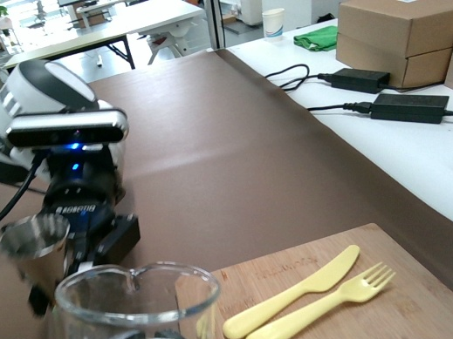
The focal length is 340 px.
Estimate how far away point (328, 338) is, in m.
0.293
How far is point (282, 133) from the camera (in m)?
0.636
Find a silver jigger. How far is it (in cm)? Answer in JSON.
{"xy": [31, 241], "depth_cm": 23.5}
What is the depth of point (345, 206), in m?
0.444
